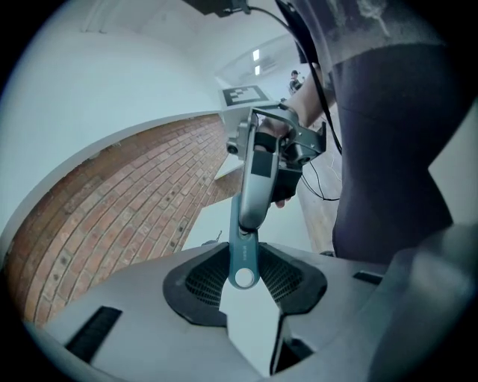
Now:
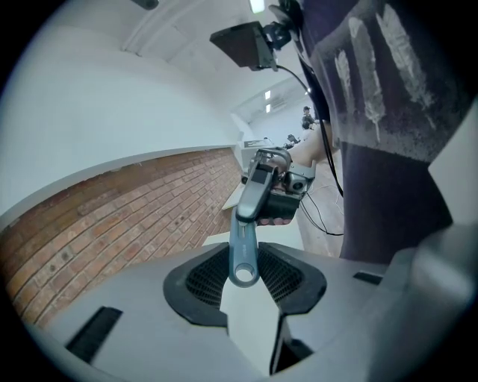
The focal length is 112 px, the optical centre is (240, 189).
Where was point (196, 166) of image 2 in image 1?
[180, 137]
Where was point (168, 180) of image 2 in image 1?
[152, 156]
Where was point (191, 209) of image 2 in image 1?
[181, 182]
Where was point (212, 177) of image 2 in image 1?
[200, 147]
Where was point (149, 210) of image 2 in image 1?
[136, 190]
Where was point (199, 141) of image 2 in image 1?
[181, 108]
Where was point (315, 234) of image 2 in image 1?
[311, 198]
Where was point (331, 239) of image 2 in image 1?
[327, 204]
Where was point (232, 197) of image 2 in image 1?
[224, 165]
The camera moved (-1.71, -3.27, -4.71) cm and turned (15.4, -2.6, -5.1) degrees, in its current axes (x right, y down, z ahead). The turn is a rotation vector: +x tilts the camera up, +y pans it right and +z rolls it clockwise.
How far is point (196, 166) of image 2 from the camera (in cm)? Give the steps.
In image 1: (180, 137)
Lens distortion: too large to triangulate
Depth by eye ≈ 105.8 cm
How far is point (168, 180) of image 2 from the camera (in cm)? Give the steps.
In image 1: (152, 156)
Lens distortion: too large to triangulate
Depth by eye ≈ 72.7 cm
